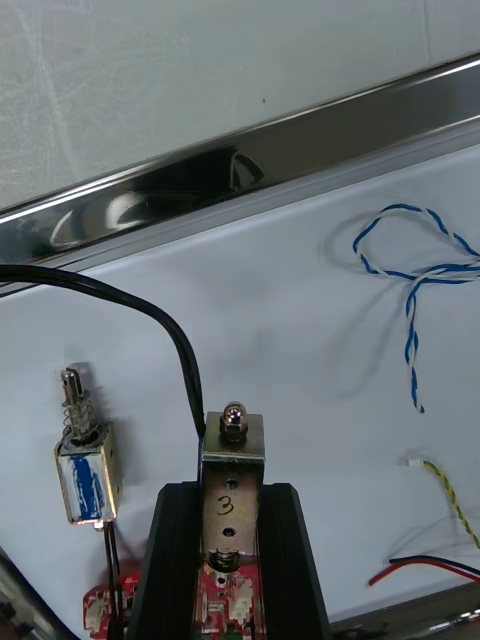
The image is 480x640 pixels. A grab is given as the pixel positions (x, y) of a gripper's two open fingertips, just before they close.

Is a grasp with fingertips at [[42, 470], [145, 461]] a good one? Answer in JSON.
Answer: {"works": true}

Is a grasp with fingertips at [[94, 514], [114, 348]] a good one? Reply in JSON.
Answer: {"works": true}

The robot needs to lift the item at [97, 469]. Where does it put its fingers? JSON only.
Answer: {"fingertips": [[27, 440], [146, 431]]}

